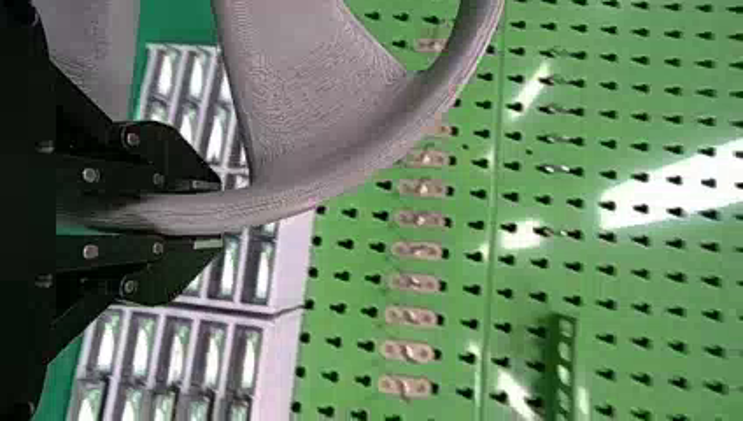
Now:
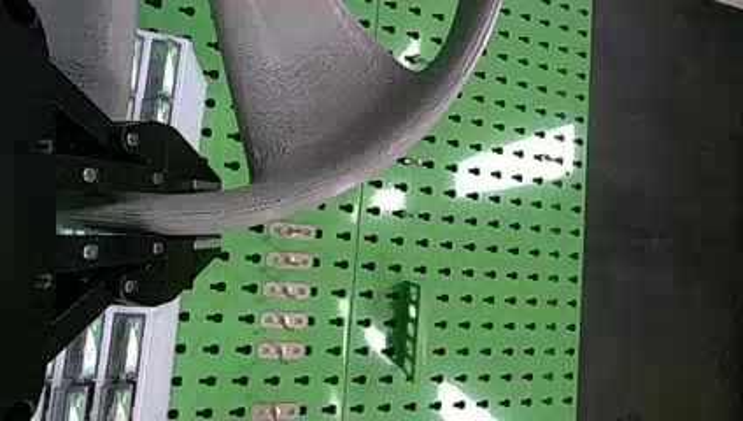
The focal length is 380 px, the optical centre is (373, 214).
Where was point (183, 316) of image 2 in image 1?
[304, 337]
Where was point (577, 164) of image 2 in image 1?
out of view
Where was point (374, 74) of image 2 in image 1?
moved
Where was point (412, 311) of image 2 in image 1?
[565, 352]
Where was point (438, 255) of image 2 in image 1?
[597, 284]
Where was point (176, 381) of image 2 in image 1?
[295, 407]
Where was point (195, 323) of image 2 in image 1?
[315, 346]
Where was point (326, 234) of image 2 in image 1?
[454, 254]
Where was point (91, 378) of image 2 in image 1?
[213, 388]
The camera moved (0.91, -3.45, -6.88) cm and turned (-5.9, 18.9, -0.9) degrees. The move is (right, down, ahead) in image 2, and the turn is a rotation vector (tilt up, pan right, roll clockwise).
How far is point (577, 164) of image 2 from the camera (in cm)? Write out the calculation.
Match in image 1: out of view, so can't triangulate
Estimated depth ≈ 81.9 cm
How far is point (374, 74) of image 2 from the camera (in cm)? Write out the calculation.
Match in image 1: it moved, so can't triangulate
Estimated depth ≈ 17.1 cm
